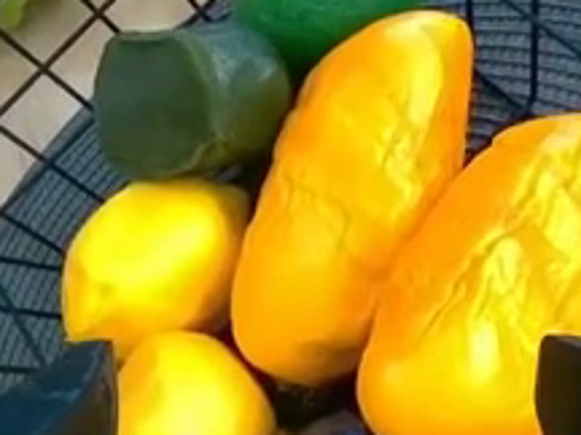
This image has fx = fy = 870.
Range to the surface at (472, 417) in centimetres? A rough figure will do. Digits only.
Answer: 18
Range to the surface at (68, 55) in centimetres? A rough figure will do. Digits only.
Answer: 38
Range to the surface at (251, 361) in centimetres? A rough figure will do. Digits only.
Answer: 25
